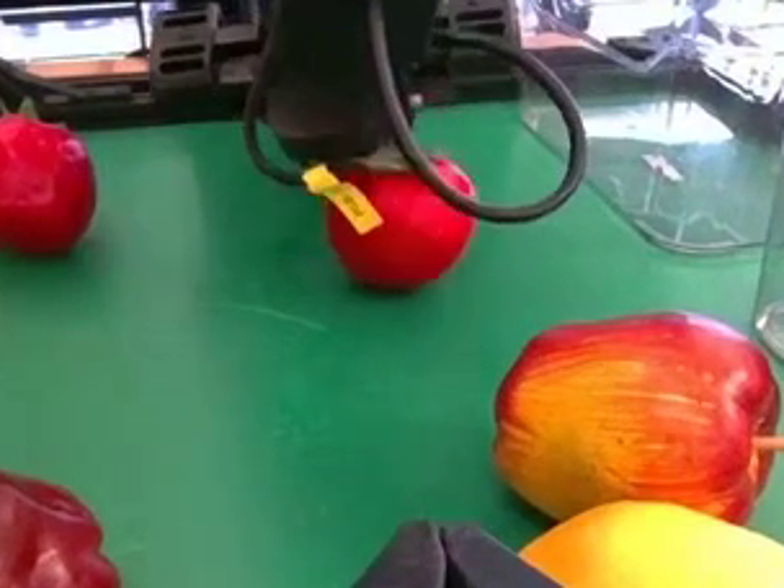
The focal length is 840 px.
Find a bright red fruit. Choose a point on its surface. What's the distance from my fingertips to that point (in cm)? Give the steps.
Where the fingertips would meet: pixel (453, 560), depth: about 10.9 cm
Bright red fruit: pixel (21, 168), depth: about 40.1 cm
Ahead = object depth - fingertip depth = 40.1 - 10.9 = 29.2 cm
Right of the fingertips: about -17.8 cm
Down from the fingertips: about -13.8 cm
Straight-line distance = sqrt(ahead^2 + right^2 + down^2) = sqrt(29.2^2 + (-17.8)^2 + (-13.8)^2) = 36.9 cm
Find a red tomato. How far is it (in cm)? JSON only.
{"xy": [393, 259], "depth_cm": 37.8}
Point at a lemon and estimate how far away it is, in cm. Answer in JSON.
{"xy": [697, 584], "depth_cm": 20.3}
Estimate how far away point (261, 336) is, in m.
0.38
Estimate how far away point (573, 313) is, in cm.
39.8
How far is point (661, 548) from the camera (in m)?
0.21
